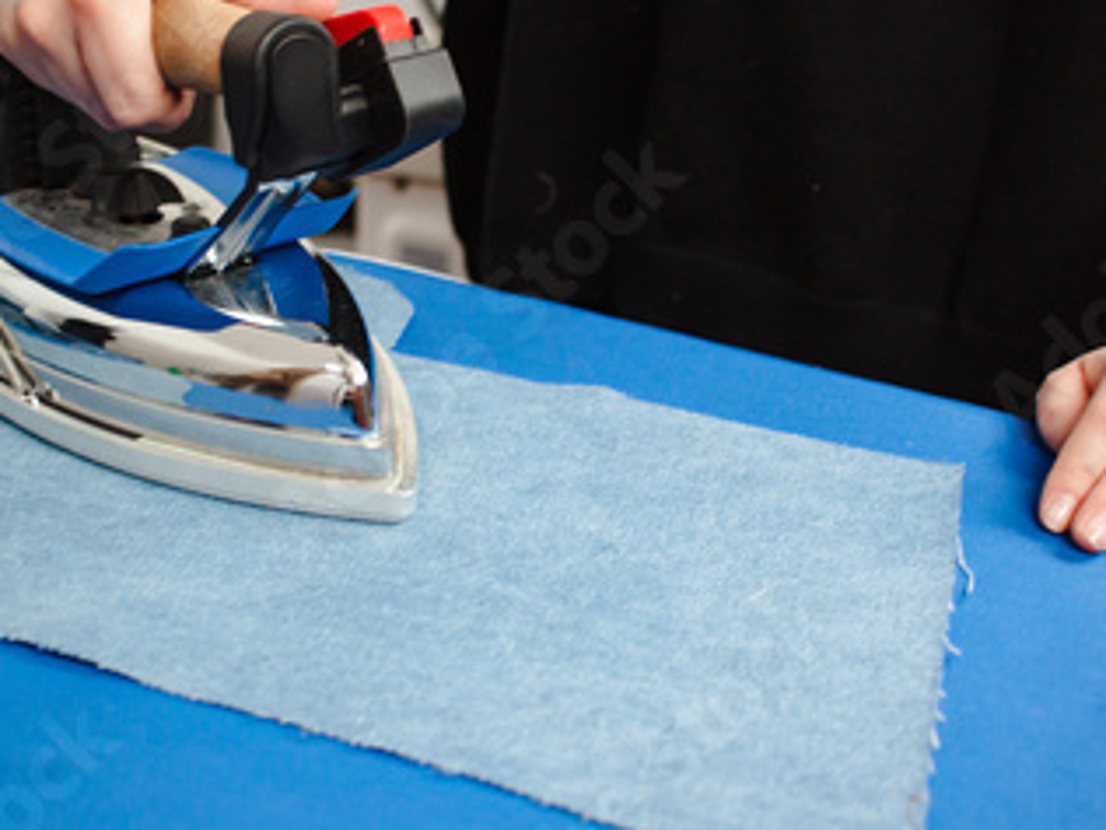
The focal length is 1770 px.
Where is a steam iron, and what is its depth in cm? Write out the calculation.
Location: (201, 274)
Endpoints: (40, 436), (432, 50)
Size in pixels = sqrt((432 - 40)^2 + (436 - 50)^2) = 550 px
Real size ≈ 19.3 cm
Distance = focal length * real size / size in pixels = 1770 * 19.3 / 550 = 62.1 cm
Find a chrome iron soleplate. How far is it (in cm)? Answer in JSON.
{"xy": [183, 453], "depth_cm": 61.1}
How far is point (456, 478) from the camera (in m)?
0.63
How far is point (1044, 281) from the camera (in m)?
0.83
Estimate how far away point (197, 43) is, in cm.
59.7
